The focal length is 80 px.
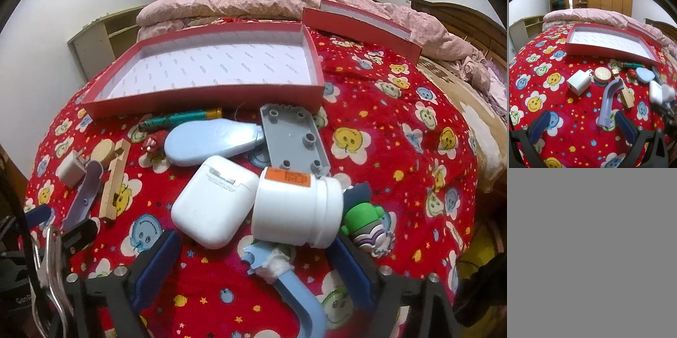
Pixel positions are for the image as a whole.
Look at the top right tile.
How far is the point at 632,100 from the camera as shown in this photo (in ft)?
0.42

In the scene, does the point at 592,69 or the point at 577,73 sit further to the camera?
the point at 592,69

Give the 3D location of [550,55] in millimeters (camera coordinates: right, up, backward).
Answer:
(-102, 72, -164)

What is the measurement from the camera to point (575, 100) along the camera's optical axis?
0.386 ft

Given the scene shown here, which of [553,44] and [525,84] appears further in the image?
[553,44]

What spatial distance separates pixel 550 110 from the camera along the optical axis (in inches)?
4.06

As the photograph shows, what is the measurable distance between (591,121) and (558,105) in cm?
5.6

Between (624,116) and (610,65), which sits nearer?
(624,116)

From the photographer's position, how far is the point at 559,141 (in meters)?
0.08

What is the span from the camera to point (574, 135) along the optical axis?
0.09m

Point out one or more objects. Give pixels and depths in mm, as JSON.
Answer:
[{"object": "red smiley-print bedspread", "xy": [554, 100], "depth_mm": 112}, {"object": "red box", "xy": [606, 38], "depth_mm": 229}]

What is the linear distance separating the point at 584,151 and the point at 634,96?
4.86 inches

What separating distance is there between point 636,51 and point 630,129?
24.3 centimetres

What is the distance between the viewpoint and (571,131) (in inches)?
3.58

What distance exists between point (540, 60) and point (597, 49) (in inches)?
5.21

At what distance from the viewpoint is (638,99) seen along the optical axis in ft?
0.43

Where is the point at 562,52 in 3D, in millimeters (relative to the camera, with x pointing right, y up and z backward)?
(-72, 76, -171)

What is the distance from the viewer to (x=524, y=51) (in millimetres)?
169
